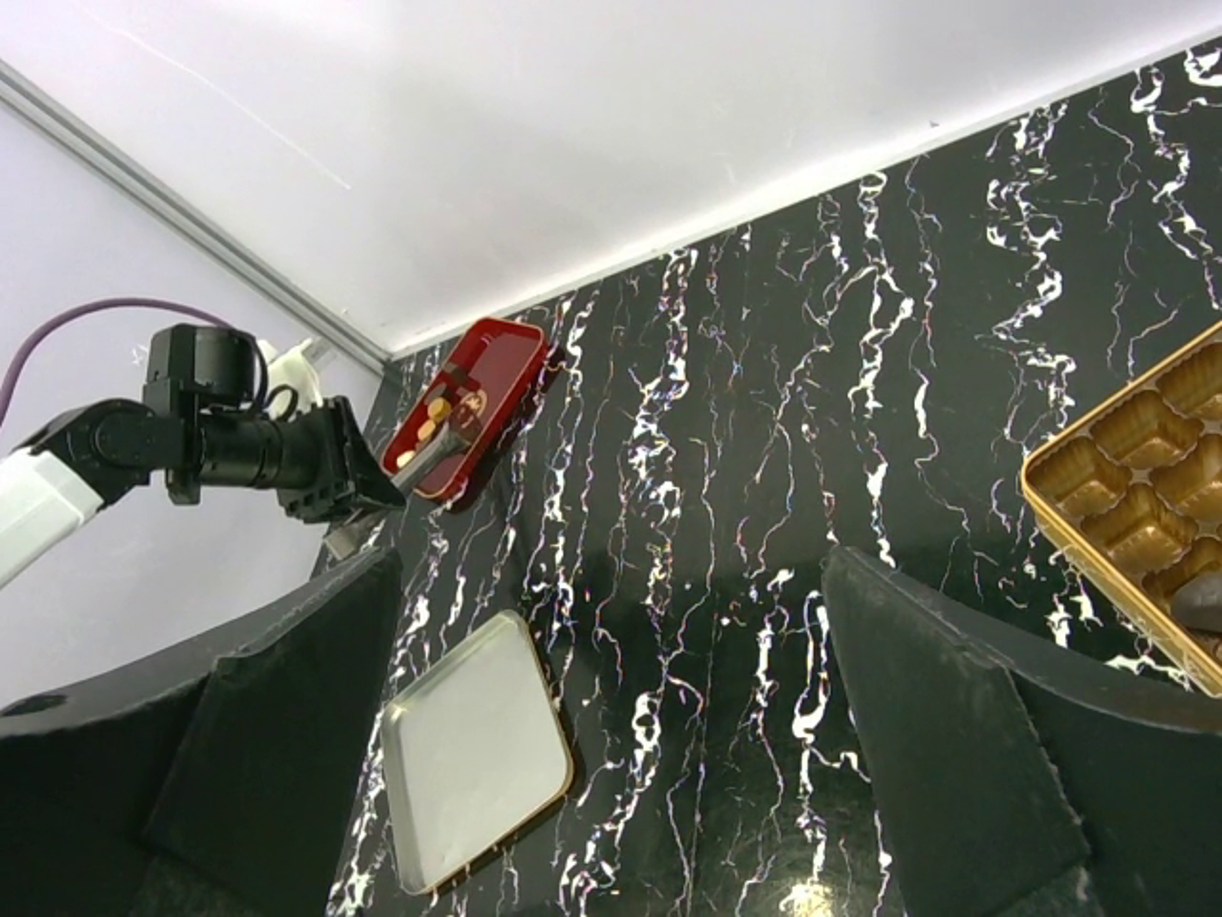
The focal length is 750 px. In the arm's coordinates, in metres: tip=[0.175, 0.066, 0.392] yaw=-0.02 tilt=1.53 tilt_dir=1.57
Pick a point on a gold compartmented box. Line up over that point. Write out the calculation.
Gold compartmented box: at (1121, 488)
Going straight down, the gripper lands at: (1014, 856)
Error right in the picture ≈ 0.121 m
Error up in the picture ≈ 0.177 m
Picture right, in the arm's axes = (cos(yaw), sin(yaw)) = (cos(-0.02), sin(-0.02)) = (1.000, -0.020)
Picture up, in the arm's axes = (-sin(yaw), cos(yaw)) = (0.020, 1.000)
Move = error right × picture right + error up × picture up = 0.121 × (1.000, -0.020) + 0.177 × (0.020, 1.000) = (0.125, 0.175) m
Goal = tip + move = (0.175, 0.066) + (0.125, 0.175) = (0.300, 0.241) m
Distance to move = √(0.125² + 0.175²) = 0.215 m
Lined up to begin with (within 0.02 m)? 0.215 ≥ 0.02, so no
